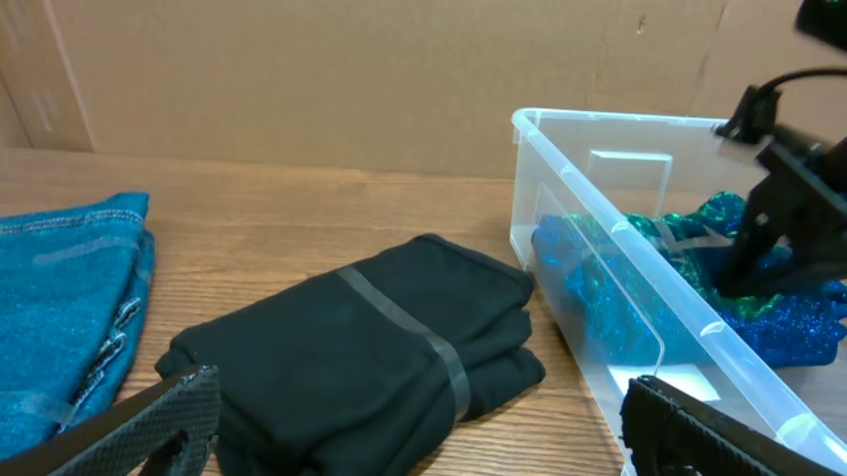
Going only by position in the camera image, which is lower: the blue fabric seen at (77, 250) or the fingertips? The fingertips
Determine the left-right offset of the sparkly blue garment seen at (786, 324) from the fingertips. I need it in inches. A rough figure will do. Right: 10 in
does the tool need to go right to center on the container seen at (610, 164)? Yep
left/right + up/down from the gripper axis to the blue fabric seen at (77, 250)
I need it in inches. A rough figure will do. Left: 10 in, then down: 3 in
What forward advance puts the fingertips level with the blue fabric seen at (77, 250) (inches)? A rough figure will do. 9 in
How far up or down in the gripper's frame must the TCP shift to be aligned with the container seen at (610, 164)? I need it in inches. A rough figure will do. Down: 2 in
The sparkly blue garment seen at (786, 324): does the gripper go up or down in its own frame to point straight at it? Down
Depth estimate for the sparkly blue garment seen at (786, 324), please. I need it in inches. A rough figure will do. 12 in
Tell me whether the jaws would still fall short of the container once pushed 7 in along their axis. Yep
